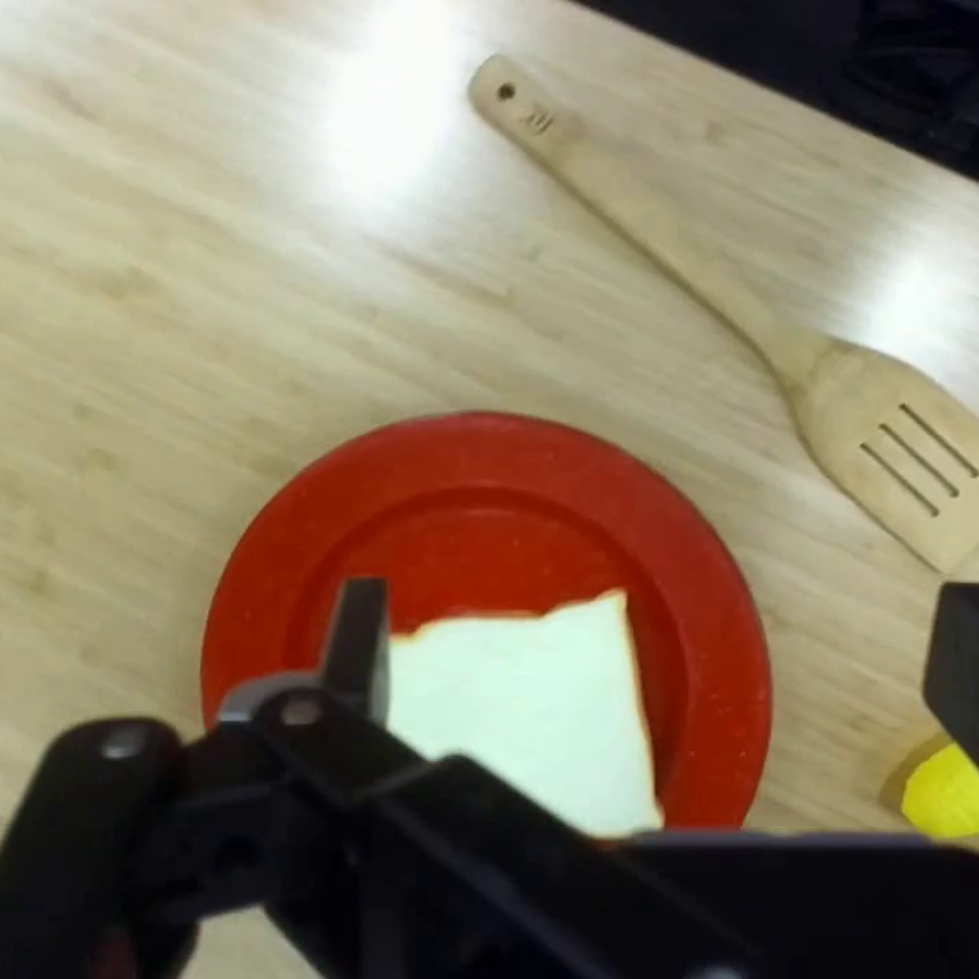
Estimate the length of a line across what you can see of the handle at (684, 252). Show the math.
True span ≈ 19.6 cm
Opposite edges: (480, 67), (811, 367)
Span in pixels = sqrt((811 - 480)^2 + (367 - 67)^2) = 447 px
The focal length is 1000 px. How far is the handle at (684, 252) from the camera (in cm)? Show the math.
Depth = focal length * true span / span in pixels = 1000 * 19.6 / 447 = 43.8 cm
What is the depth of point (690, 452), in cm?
45.3
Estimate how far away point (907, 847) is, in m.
0.096
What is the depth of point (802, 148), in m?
0.431
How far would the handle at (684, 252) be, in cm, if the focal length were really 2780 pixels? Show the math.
Depth = focal length * true span / span in pixels = 2780 * 19.6 / 447 = 121.9 cm
